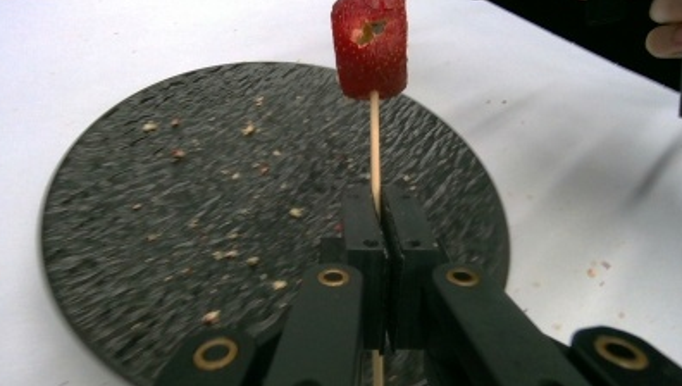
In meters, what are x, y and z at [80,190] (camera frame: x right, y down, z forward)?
(-0.111, -0.001, 0.157)

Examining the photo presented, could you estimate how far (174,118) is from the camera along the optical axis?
204mm

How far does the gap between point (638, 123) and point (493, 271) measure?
0.259m

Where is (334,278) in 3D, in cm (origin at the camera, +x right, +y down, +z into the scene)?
(-0.1, 1.7, 7.4)

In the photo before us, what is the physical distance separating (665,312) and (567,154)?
0.121 metres

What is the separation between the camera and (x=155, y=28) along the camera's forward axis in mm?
294

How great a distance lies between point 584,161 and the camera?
0.269m

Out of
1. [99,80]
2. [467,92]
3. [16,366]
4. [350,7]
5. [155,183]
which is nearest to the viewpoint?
[350,7]

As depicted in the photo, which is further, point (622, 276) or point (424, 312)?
point (622, 276)

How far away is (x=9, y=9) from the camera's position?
28.0 centimetres

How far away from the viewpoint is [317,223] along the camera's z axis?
0.593ft

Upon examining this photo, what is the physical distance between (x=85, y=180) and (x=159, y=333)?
0.081 m

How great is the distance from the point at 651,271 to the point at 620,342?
199mm

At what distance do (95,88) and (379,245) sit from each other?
0.238m

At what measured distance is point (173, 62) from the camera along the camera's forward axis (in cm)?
26.6

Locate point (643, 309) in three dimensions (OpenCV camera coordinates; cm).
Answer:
(15.4, 5.9, 18.9)

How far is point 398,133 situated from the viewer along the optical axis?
0.229 m

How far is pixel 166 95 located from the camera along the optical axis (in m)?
0.209

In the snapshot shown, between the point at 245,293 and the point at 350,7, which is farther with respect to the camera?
the point at 245,293

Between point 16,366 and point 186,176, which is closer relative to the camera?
point 16,366

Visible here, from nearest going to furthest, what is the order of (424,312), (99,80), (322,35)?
(424,312) < (99,80) < (322,35)

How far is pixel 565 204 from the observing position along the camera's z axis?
234 millimetres

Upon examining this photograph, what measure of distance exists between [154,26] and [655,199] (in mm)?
388
